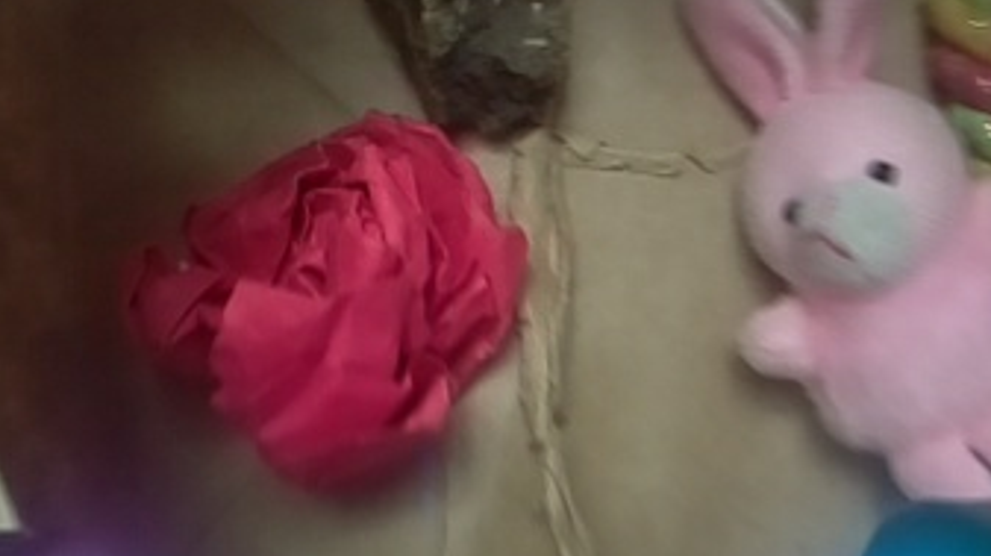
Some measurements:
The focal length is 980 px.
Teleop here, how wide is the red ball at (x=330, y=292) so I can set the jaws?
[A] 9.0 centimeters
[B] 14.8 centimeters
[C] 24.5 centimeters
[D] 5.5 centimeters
D
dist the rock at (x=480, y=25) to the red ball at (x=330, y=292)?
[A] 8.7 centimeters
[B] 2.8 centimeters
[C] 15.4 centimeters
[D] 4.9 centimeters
D
